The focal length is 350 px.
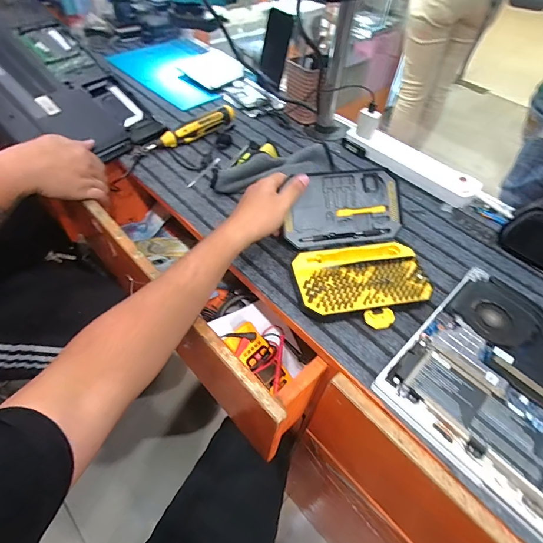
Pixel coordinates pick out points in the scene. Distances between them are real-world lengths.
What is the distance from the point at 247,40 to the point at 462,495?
53.52 inches

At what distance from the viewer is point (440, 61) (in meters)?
1.57

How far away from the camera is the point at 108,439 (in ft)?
3.25

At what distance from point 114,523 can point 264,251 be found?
3.028 feet

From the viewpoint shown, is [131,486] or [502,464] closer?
[502,464]

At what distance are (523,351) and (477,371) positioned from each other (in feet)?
0.24

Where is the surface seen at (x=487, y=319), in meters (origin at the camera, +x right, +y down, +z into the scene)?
(0.274, 0.061, 0.440)

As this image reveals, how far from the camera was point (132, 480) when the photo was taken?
992mm

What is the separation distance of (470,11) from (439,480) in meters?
1.72

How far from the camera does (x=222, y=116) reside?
696mm

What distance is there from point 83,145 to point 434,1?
5.003 ft

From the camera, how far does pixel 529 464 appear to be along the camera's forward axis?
0.34 m

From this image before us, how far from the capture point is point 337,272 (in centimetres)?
47.3

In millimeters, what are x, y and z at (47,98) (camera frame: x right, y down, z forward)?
(-396, -305, 614)

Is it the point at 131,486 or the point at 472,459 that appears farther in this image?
the point at 131,486

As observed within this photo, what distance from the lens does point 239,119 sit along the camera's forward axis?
72.0cm

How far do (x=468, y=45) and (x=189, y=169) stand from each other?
1498mm

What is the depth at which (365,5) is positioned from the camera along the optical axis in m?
1.76

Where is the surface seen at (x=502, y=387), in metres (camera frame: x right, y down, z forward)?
(0.257, 0.129, 0.387)

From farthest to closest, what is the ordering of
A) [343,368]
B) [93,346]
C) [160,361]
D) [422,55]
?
1. [422,55]
2. [343,368]
3. [160,361]
4. [93,346]

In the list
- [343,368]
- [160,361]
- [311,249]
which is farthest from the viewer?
[311,249]

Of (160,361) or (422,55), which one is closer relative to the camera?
(160,361)

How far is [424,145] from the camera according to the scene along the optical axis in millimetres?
1841
